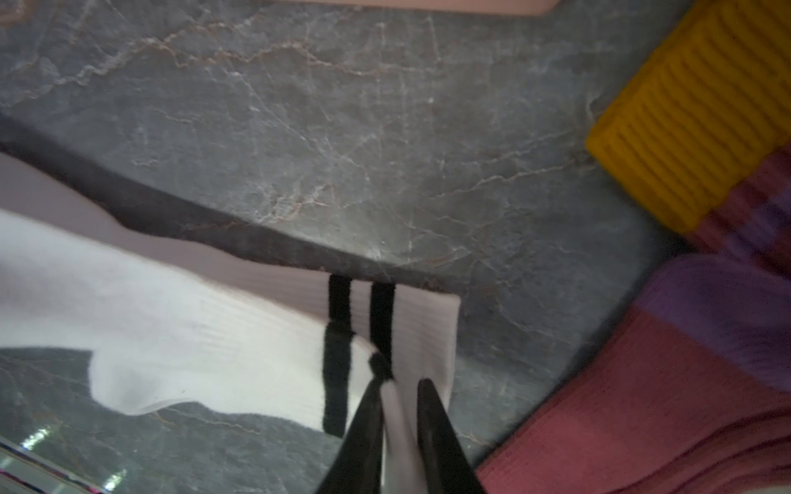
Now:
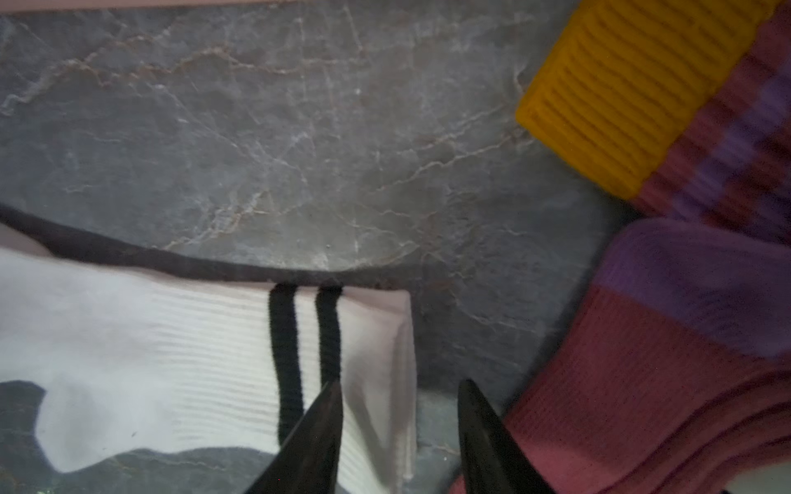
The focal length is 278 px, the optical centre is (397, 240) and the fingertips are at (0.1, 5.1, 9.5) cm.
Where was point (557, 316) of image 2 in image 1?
[594, 331]
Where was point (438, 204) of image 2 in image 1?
[494, 216]
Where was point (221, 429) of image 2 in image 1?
[263, 398]
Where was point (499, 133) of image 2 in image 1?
[564, 156]
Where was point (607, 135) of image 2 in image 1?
[673, 171]
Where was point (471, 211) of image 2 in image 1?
[525, 226]
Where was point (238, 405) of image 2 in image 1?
[284, 380]
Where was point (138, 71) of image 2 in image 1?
[215, 56]
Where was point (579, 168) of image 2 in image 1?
[640, 198]
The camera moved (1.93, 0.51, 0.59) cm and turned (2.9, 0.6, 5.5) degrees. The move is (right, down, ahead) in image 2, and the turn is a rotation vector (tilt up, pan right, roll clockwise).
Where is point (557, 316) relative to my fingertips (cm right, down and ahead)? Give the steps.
Match in image 1: (594, 331)
Lens distortion: small
Without the rotation = (594, 331) rotated by (-2.9, -0.6, -5.5) degrees = (601, 327)
Disparity in x = 601 − 557 = 44 px
Pixels from centre = 601 − 397 = 204 px
Depth = (focal length × move right − pixels from centre × move ahead) / disparity = (278 × 1.93 − 204 × 0.59) / 44 = (536.54 − 120.36) / 44 = 416.18 / 44 = 9.5 cm
Right of the camera ≈ 5.5 cm
Down from the camera ≈ 2.4 cm
Offset = (right, down, depth) − fingertips = (5.5, 2.4, 9.5) − (0.1, 5.1, 9.5) = (5.4, -2.7, 0.0) cm
If I closed now, would that point be between the fingertips? no
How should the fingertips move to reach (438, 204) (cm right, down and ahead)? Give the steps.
Match in image 1: (494, 216)
Lens distortion: small
Without the rotation = (494, 216) rotated by (-2.9, -0.6, -5.5) degrees = (488, 221)
Disparity in x = 488 − 438 = 50 px
Pixels from centre = 488 − 397 = 91 px
Depth = (focal length × move right − pixels from centre × move ahead) / disparity = (278 × 1.93 − 91 × 0.59) / 50 = (536.54 − 53.69) / 50 = 482.85 / 50 = 9.7 cm
Right of the camera = (x − centre x) × depth / focal length = (438 − 397) × 9.7 / 278 = 1.4 cm
Down from the camera = (y − centre y) × depth / focal length = (204 − 240) × 9.7 / 278 = -1.3 cm
Offset = (right, down, depth) − fingertips = (1.4, -1.3, 9.7) − (0.1, 5.1, 9.5) = (1.3, -6.4, 0.2) cm
If I closed now, would that point be between the fingertips? no
